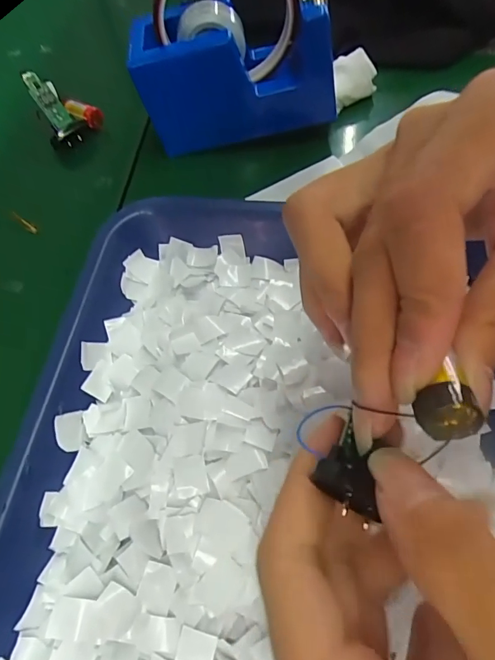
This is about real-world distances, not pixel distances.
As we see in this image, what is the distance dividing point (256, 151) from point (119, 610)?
0.304m

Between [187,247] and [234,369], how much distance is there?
92mm

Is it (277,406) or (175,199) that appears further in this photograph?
(175,199)

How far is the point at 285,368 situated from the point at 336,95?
228mm

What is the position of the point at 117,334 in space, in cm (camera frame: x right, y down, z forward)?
(-7.4, 0.2, 24.4)

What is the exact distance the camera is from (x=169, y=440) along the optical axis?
0.699 ft

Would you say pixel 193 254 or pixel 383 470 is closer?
pixel 383 470

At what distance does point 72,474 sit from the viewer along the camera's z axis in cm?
21.2

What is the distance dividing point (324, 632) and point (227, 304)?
0.183m

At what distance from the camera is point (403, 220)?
105 mm

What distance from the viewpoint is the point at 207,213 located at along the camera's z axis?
0.864ft

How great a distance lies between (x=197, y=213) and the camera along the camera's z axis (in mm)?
264

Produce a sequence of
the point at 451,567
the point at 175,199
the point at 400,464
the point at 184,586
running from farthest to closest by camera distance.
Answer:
the point at 175,199 > the point at 184,586 > the point at 400,464 > the point at 451,567

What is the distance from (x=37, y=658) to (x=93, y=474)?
7.5 centimetres

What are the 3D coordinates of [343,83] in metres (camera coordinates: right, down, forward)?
(0.073, -0.186, 0.323)

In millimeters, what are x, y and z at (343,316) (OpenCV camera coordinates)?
(31, -4, 137)

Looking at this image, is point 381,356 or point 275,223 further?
point 275,223

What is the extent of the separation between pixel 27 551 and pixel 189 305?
147mm

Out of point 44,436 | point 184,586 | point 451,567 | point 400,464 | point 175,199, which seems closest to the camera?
point 451,567

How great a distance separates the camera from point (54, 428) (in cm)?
21.0

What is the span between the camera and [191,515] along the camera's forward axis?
0.195 m

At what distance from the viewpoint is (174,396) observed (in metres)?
0.220

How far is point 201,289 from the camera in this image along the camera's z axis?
263mm
